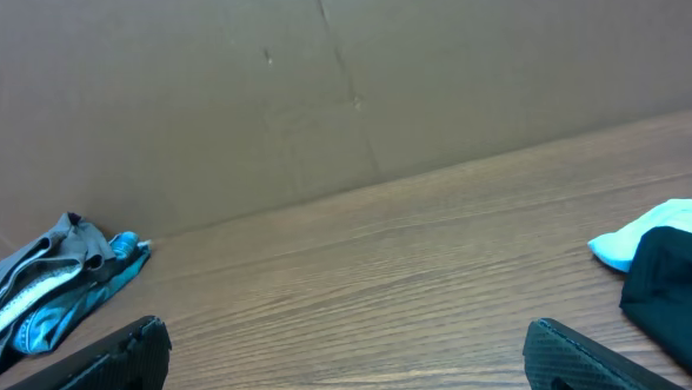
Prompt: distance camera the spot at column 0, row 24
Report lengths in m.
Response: 0.595 m

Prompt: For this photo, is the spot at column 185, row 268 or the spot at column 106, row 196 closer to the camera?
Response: the spot at column 185, row 268

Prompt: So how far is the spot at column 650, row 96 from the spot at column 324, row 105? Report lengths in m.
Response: 0.481 m

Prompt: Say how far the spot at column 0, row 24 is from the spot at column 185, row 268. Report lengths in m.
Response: 0.477 m

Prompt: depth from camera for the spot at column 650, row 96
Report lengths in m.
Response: 0.551 m

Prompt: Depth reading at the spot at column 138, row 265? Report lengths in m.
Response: 0.660 m

